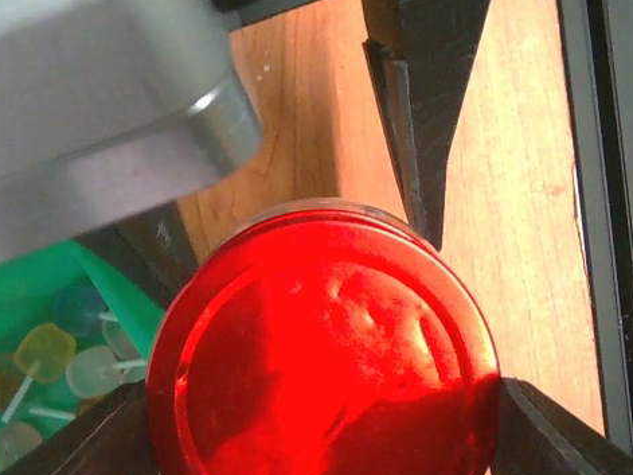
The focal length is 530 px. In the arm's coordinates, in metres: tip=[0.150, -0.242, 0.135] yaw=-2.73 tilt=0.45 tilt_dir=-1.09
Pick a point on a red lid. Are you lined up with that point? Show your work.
Red lid: at (323, 378)
Where the gripper would land: (326, 415)
Gap right in the image: about -0.001 m
Gap up in the image: about 0.008 m
Image right, in the arm's axes = (cos(yaw), sin(yaw)) = (cos(-2.73), sin(-2.73)) = (-0.916, -0.400)
Image up, in the arm's axes = (-sin(yaw), cos(yaw)) = (0.400, -0.916)
Move = gap right * image right + gap up * image up = -0.001 * (-0.916, -0.400) + 0.008 * (0.400, -0.916) = (0.004, -0.007) m
New position = tip + move = (0.150, -0.242) + (0.004, -0.007) = (0.154, -0.249) m
Distance to move = sqrt(0.004^2 + (-0.007)^2) = 0.008 m
Lined up (within 0.02 m)? 0.008 < 0.02, so yes
